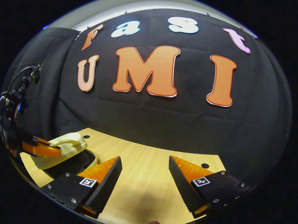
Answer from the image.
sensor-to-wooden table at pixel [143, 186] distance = 29.7 centimetres
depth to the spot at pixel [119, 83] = 51.4 centimetres
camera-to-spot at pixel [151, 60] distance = 43.2 centimetres
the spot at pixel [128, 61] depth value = 46.7 centimetres
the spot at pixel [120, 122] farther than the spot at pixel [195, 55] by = 23.3 centimetres
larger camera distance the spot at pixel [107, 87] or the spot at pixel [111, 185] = the spot at pixel [107, 87]
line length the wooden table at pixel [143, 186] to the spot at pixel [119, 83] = 57.9 centimetres
